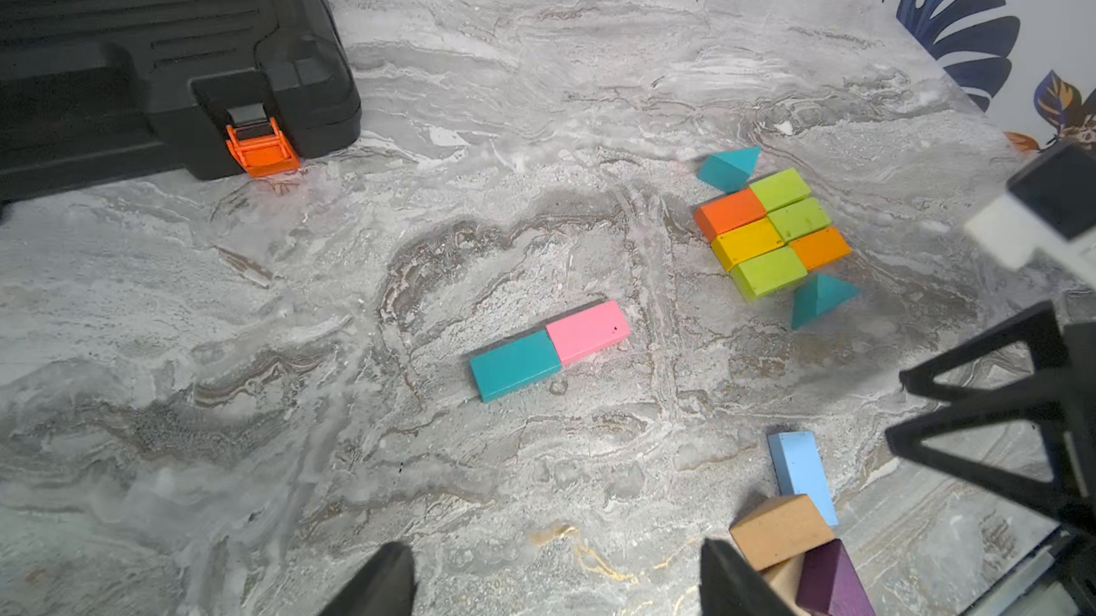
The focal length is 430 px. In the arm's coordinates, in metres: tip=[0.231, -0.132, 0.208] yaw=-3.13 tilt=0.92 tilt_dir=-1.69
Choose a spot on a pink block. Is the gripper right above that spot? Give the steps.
Pink block: pixel (583, 334)
Going straight down, the gripper lands at: (506, 550)
Error right in the image ~ 0.049 m
Error up in the image ~ 0.134 m
Image right, in the arm's axes = (cos(yaw), sin(yaw)) = (cos(-3.13), sin(-3.13)) = (-1.000, -0.012)
Image up, in the arm's axes = (-sin(yaw), cos(yaw)) = (0.012, -1.000)
Move = error right * image right + error up * image up = 0.049 * (-1.000, -0.012) + 0.134 * (0.012, -1.000) = (-0.047, -0.135) m
Target = tip + move = (0.231, -0.132) + (-0.047, -0.135) = (0.184, -0.267) m
Distance to move = sqrt((-0.047)**2 + (-0.135)**2) = 0.143 m
Lined up (within 0.02 m)? 0.143 >= 0.02, so no
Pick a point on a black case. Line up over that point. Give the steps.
Black case: pixel (107, 56)
Going straight down, the gripper lands at: (506, 550)
Error right in the image ~ -0.273 m
Error up in the image ~ 0.267 m
Image right, in the arm's axes = (cos(yaw), sin(yaw)) = (cos(-3.13), sin(-3.13)) = (-1.000, -0.012)
Image up, in the arm's axes = (-sin(yaw), cos(yaw)) = (0.012, -1.000)
Move = error right * image right + error up * image up = -0.273 * (-1.000, -0.012) + 0.267 * (0.012, -1.000) = (0.276, -0.264) m
Target = tip + move = (0.231, -0.132) + (0.276, -0.264) = (0.507, -0.396) m
Distance to move = sqrt(0.276**2 + (-0.264)**2) = 0.382 m
Lined up to begin with (within 0.02 m)? 0.382 >= 0.02, so no
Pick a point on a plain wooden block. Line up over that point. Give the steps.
Plain wooden block: pixel (784, 527)
Going straight down, the gripper lands at: (506, 550)
Error right in the image ~ 0.178 m
Error up in the image ~ 0.012 m
Image right, in the arm's axes = (cos(yaw), sin(yaw)) = (cos(-3.13), sin(-3.13)) = (-1.000, -0.012)
Image up, in the arm's axes = (-sin(yaw), cos(yaw)) = (0.012, -1.000)
Move = error right * image right + error up * image up = 0.178 * (-1.000, -0.012) + 0.012 * (0.012, -1.000) = (-0.178, -0.014) m
Target = tip + move = (0.231, -0.132) + (-0.178, -0.014) = (0.053, -0.146) m
Distance to move = sqrt((-0.178)**2 + (-0.014)**2) = 0.179 m
Lined up to begin with (within 0.02 m)? 0.179 >= 0.02, so no
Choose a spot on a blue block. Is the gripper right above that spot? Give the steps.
Blue block: pixel (793, 446)
Going straight down, the gripper lands at: (506, 550)
Error right in the image ~ 0.204 m
Error up in the image ~ 0.062 m
Image right, in the arm's axes = (cos(yaw), sin(yaw)) = (cos(-3.13), sin(-3.13)) = (-1.000, -0.012)
Image up, in the arm's axes = (-sin(yaw), cos(yaw)) = (0.012, -1.000)
Move = error right * image right + error up * image up = 0.204 * (-1.000, -0.012) + 0.062 * (0.012, -1.000) = (-0.203, -0.064) m
Target = tip + move = (0.231, -0.132) + (-0.203, -0.064) = (0.028, -0.196) m
Distance to move = sqrt((-0.203)**2 + (-0.064)**2) = 0.213 m
Lined up (within 0.02 m)? 0.213 >= 0.02, so no
